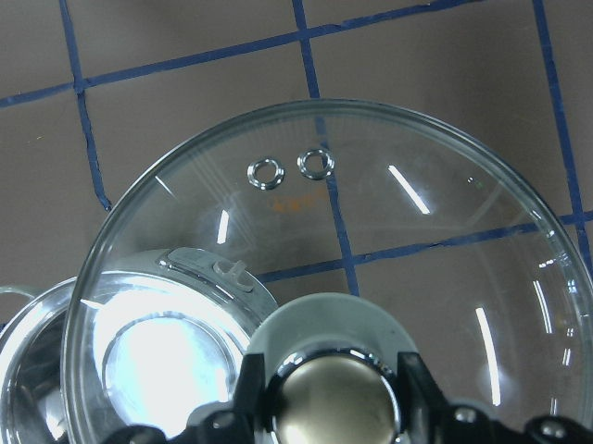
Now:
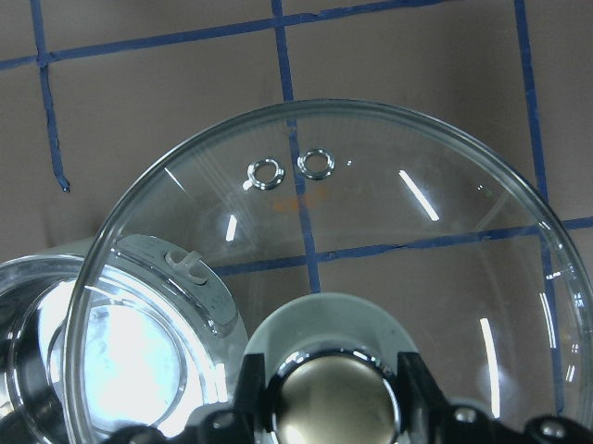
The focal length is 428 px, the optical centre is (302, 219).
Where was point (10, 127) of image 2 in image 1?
[51, 152]
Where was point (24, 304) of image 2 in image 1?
hidden
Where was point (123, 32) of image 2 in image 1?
[155, 55]
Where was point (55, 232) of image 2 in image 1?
hidden
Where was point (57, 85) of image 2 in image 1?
[94, 109]
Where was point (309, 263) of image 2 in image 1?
[346, 266]
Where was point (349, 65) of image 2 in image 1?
[374, 71]
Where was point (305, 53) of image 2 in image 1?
[330, 62]
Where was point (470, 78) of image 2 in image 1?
[493, 76]
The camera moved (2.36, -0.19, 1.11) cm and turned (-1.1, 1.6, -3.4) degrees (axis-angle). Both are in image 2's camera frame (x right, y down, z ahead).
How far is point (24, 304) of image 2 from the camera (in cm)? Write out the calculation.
In image 1: hidden, so can't triangulate
Depth ≈ 36.7 cm
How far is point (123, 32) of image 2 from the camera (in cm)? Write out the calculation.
In image 1: (155, 55)
Lens distortion: small
Corrected for the turn = (155, 55) rotated by (1.1, -1.6, 3.4) degrees = (151, 35)
Parallax in x = 151 − 123 = 28 px
Pixels from centre = 151 − 302 = -151 px
Depth = (focal length × move right − pixels from centre × move ahead) / parallax = (428 × 2.36 − (-151) × 1.11) / 28 = (1010.08 − (-167.61)) / 28 = 1177.69 / 28 = 42.1 cm
